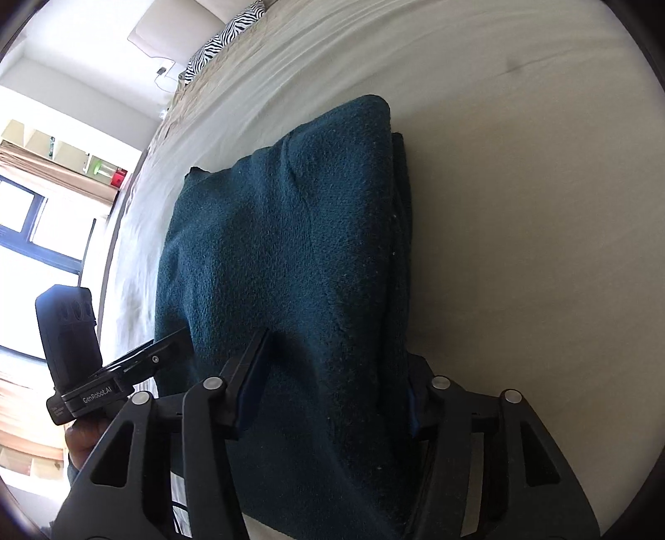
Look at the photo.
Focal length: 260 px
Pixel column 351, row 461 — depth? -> 0.076 m
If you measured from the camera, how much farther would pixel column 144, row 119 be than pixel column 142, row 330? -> 1.179 m
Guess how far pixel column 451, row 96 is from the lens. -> 0.133 m
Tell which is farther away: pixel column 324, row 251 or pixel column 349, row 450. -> pixel column 324, row 251
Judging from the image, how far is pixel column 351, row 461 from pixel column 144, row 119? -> 2.487 m
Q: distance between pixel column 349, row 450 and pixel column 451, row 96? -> 0.211 m
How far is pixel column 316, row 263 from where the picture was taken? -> 0.110 m
